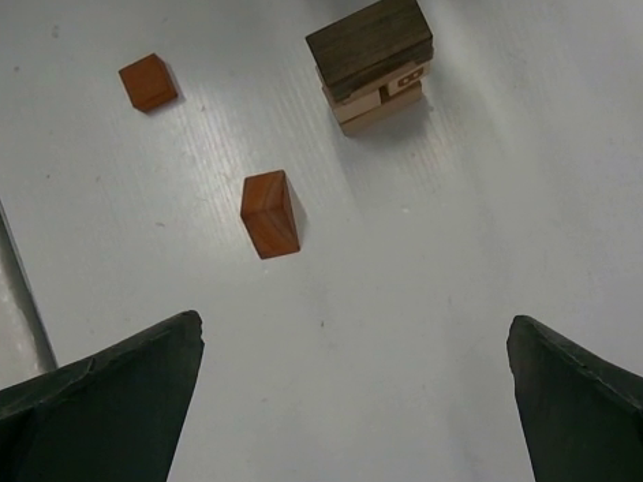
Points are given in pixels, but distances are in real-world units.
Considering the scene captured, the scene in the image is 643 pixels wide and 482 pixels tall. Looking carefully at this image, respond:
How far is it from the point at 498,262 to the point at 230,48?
0.802 ft

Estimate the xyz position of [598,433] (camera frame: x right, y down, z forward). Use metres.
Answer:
(0.046, 0.032, 0.084)

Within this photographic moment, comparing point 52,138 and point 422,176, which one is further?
point 52,138

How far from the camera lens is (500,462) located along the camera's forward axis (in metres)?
0.35

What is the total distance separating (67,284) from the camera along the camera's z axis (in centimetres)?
41.0

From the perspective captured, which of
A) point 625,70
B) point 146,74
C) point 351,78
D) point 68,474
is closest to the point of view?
point 68,474

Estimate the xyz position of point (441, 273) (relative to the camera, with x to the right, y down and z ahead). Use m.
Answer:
(0.083, 0.023, 0.365)

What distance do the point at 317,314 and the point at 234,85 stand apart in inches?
6.87

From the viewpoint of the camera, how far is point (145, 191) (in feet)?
1.32

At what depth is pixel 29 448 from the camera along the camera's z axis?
8.0 centimetres

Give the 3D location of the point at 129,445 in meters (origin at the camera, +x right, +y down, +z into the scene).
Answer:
(-0.038, 0.041, 0.110)

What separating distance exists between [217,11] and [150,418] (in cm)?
34.9

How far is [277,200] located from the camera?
36.0 cm

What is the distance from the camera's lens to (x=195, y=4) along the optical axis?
403 mm

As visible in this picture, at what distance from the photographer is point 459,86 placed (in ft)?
1.21

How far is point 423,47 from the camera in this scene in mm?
278

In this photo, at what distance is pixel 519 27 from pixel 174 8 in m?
0.25

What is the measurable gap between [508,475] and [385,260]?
171 millimetres

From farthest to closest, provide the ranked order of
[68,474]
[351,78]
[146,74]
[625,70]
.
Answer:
[146,74] → [625,70] → [351,78] → [68,474]

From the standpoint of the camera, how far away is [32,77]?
0.42 meters

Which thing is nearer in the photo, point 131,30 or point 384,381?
point 384,381

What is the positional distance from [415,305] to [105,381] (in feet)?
0.94
